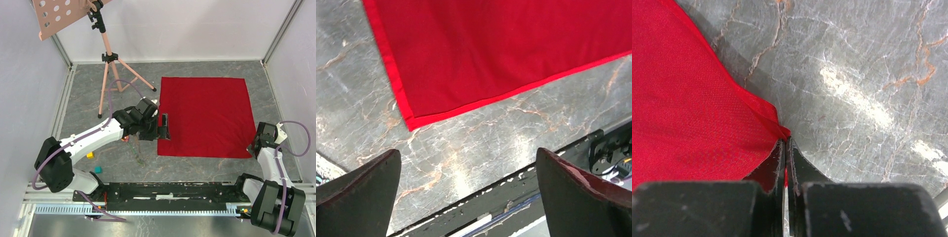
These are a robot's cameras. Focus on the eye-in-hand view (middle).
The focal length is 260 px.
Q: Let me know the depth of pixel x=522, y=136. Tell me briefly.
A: 32.0 cm from the camera.
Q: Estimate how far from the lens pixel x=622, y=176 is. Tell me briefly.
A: Estimated at 48.5 cm.
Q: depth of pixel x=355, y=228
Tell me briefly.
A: Depth: 8.7 cm.
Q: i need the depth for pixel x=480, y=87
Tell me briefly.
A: I'd estimate 26.2 cm.
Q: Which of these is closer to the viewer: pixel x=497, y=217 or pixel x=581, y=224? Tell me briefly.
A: The closer one is pixel x=581, y=224.
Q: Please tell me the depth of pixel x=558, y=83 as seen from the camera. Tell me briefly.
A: Close to 30.9 cm.
